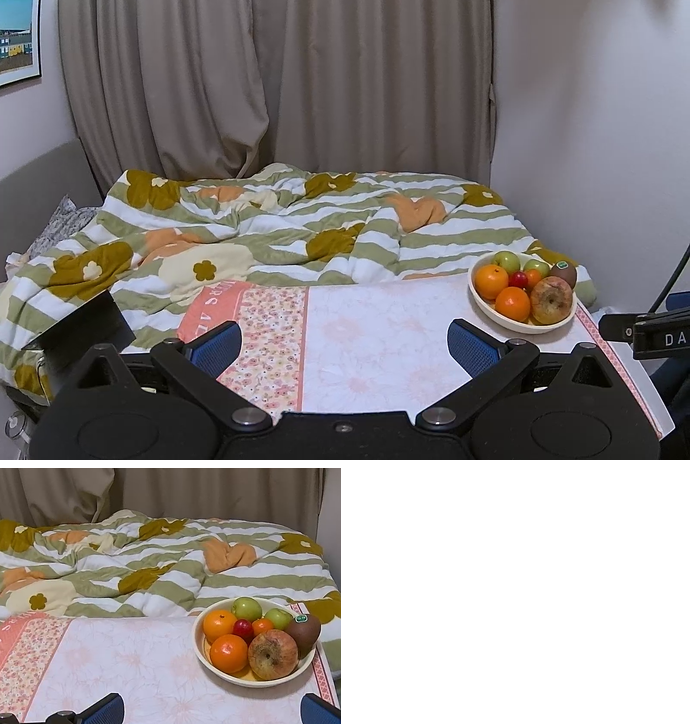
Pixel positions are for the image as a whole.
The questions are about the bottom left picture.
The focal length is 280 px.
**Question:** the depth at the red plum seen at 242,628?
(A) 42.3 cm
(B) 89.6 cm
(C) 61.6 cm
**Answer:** A

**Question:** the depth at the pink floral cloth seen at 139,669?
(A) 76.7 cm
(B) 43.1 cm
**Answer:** B

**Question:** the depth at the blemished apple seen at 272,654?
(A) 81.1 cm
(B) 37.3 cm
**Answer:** B

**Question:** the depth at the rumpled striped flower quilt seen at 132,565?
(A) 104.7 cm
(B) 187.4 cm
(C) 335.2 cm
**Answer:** A

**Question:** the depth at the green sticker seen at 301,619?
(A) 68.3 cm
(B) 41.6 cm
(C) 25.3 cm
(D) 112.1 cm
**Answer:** B

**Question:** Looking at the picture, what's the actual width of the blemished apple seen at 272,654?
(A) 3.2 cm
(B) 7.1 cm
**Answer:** B

